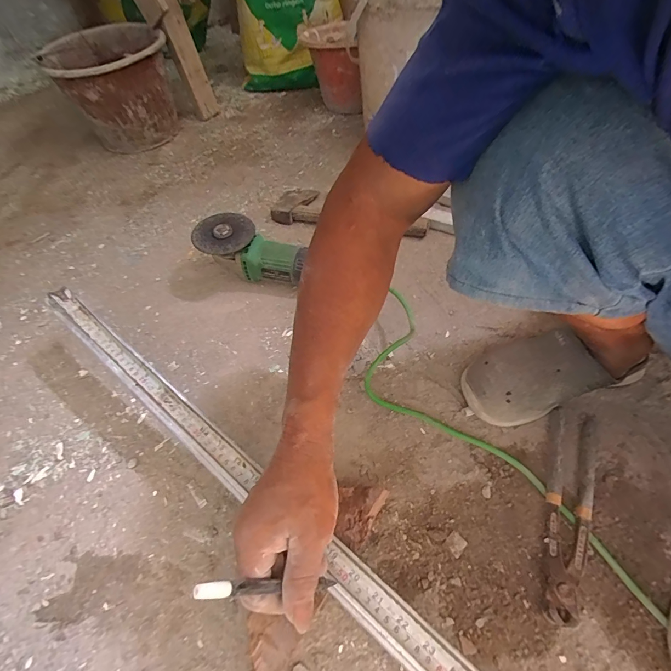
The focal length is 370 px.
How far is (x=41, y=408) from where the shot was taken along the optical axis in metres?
0.501

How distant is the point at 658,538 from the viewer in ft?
1.258

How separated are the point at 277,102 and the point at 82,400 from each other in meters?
0.959

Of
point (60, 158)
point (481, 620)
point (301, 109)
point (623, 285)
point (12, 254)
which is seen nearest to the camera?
point (623, 285)

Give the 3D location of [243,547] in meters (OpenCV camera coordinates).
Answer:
(-0.065, 0.150, 0.260)

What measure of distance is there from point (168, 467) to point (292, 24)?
109.0cm

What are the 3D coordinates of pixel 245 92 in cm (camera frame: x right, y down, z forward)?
(-27.1, -73.1, 110.6)

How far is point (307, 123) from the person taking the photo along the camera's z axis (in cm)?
95.7

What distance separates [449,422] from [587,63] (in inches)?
14.77

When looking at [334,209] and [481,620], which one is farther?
[481,620]

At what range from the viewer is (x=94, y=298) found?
2.057ft

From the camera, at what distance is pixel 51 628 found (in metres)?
0.350

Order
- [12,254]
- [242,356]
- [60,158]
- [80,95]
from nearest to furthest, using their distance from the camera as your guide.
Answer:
[242,356] → [12,254] → [80,95] → [60,158]

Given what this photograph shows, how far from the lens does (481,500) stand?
40.9cm

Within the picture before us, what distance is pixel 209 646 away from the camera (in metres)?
0.337

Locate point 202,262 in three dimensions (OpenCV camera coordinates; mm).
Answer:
(-241, -132, 665)

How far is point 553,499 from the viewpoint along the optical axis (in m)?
0.394

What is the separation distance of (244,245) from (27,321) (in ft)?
1.242

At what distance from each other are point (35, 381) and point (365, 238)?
1.734 feet

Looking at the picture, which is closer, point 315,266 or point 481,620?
point 315,266

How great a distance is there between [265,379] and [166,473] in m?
0.165

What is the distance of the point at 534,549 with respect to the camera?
0.381m

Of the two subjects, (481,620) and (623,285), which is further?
(481,620)
